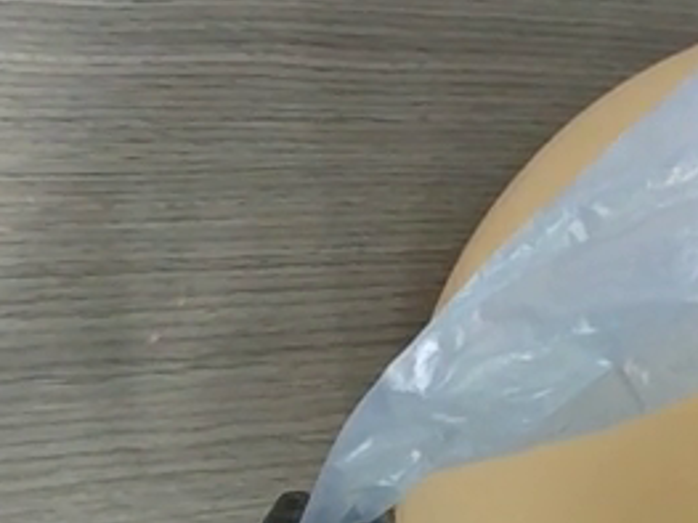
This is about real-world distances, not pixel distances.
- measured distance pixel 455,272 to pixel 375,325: 2.1 centimetres
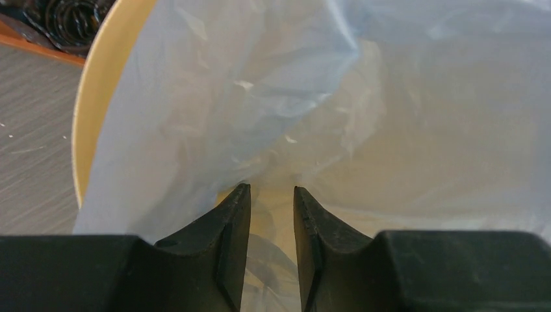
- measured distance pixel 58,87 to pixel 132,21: 28.2 centimetres
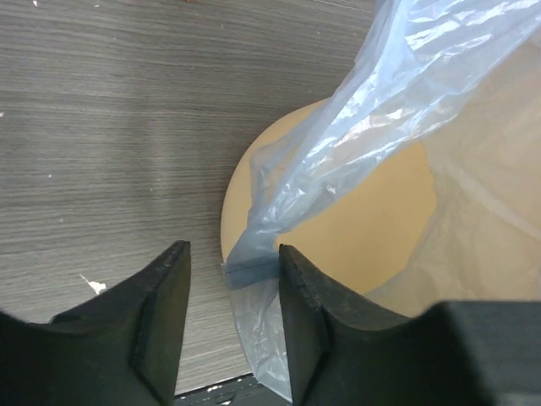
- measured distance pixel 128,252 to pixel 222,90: 14.5 centimetres
